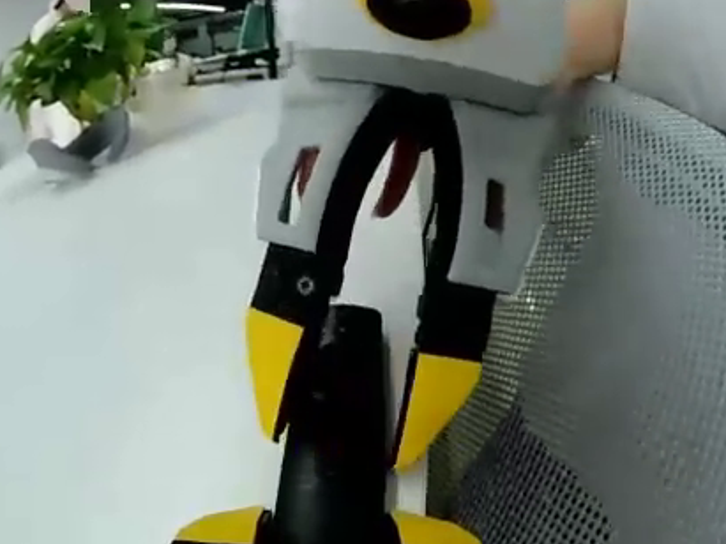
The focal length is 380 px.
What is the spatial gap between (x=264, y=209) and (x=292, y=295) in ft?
0.10

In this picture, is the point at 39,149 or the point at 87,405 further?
the point at 39,149

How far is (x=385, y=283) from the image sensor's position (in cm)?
23.4

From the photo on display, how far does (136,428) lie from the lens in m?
0.14

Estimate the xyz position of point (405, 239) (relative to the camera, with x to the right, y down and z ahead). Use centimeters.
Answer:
(3.2, -2.5, 28.1)

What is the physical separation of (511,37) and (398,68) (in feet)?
0.11

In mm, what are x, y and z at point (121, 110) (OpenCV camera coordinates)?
(-367, -272, 458)

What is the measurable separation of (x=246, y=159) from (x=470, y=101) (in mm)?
382

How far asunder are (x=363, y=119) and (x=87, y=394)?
183mm

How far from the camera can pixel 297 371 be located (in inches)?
5.08

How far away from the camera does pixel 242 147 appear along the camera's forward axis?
482 mm

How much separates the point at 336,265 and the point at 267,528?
0.291 ft

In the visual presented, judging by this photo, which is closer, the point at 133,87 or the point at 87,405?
the point at 87,405

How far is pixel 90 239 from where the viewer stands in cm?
27.6

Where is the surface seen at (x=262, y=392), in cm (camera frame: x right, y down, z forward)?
(-3.7, 4.4, 12.9)

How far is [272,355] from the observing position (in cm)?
12.8

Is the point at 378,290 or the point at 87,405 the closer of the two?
the point at 87,405

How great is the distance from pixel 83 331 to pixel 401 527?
21.4 centimetres

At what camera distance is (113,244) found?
10.51 inches

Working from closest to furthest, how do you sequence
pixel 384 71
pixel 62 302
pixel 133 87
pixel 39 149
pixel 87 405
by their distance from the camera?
pixel 384 71 → pixel 87 405 → pixel 62 302 → pixel 39 149 → pixel 133 87

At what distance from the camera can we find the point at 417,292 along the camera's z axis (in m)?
0.23

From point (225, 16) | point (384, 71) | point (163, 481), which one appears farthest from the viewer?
point (225, 16)

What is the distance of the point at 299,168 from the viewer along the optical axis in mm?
125
